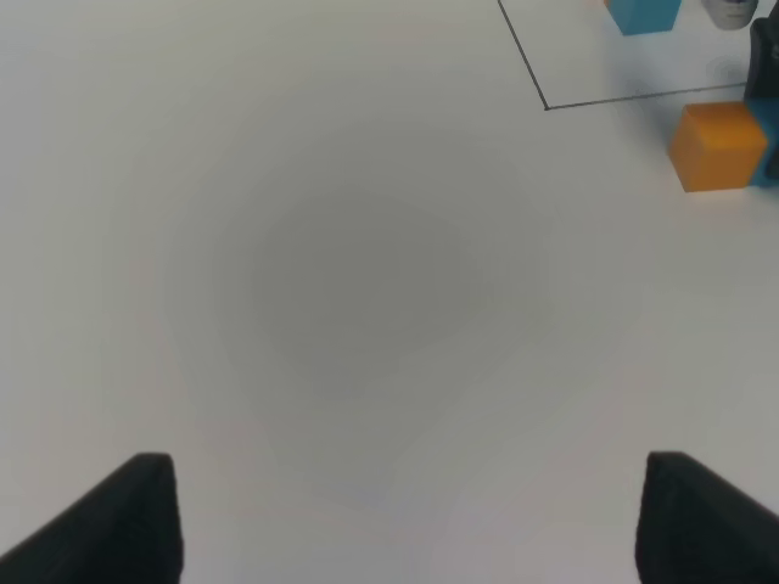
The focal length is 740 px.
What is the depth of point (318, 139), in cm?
49.9
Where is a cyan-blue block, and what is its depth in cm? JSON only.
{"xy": [763, 110], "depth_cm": 45.8}
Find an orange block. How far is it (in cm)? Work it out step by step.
Pixel: (721, 142)
Opposite edges: (716, 104), (721, 189)
Size in pixels = √((721 - 716)² + (189 - 104)²) = 85 px
Real size ≈ 5.3 cm
Distance = focal length · real size / size in pixels = 740 · 5.3 / 85 = 46.1 cm
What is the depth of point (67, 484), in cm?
35.9
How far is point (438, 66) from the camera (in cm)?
54.3
